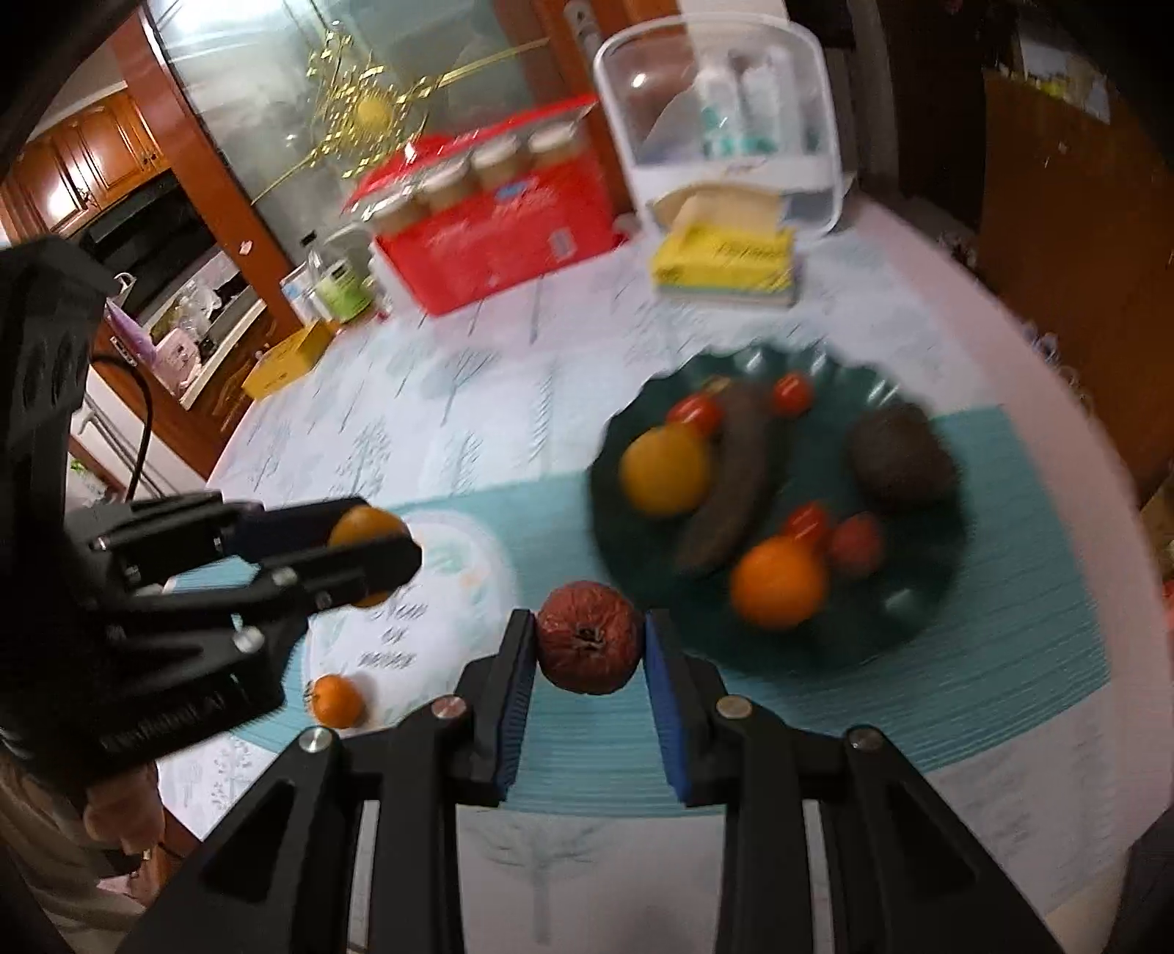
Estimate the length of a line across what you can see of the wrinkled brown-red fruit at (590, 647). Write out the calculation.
Physical span ≈ 3.0 cm
Edge pixels: (590, 581), (590, 695)
Span in pixels = 695 − 581 = 114 px
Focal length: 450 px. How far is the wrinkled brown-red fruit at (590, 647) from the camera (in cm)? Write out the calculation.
Distance = focal length × physical span / span in pixels = 450 × 3.0 / 114 = 11.8 cm
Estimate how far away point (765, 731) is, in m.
0.07
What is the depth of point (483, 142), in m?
0.38
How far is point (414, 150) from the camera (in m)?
0.38
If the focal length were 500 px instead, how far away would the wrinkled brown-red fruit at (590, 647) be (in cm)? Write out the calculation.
Distance = focal length × physical span / span in pixels = 500 × 3.0 / 114 = 13.2 cm
